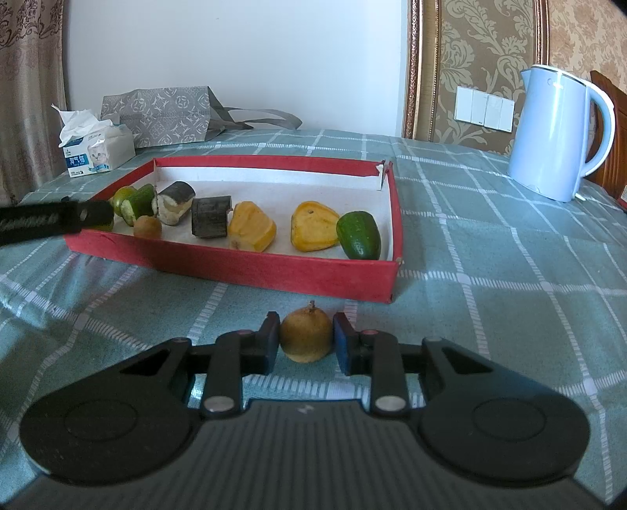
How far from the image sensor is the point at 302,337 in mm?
127

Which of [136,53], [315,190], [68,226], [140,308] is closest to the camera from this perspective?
[68,226]

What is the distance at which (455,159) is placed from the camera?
0.474 metres

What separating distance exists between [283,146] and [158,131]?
0.895ft

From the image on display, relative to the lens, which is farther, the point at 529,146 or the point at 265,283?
the point at 529,146

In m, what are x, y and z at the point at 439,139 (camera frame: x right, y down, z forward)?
(0.332, -0.278, 0.642)

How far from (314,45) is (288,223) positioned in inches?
25.00

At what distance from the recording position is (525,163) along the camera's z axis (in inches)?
15.25

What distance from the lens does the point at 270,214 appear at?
0.282 metres

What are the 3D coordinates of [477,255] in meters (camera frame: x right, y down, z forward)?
(0.154, 0.004, 0.231)

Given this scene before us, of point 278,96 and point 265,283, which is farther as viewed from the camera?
point 278,96

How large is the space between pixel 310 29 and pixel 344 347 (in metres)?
0.802

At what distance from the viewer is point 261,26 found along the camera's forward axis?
0.619 m

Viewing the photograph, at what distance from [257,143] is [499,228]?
41.2cm

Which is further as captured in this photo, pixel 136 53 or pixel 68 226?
pixel 136 53

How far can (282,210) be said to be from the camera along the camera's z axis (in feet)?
0.946

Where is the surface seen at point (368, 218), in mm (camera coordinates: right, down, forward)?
(46, -24, 215)

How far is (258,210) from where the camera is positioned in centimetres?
24.0

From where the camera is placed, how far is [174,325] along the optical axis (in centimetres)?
16.8

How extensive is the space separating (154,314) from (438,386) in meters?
0.175

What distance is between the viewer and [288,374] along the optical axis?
142mm

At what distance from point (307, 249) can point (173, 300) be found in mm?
109

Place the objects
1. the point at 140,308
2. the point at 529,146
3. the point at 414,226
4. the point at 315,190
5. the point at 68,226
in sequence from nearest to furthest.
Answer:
1. the point at 68,226
2. the point at 140,308
3. the point at 414,226
4. the point at 315,190
5. the point at 529,146
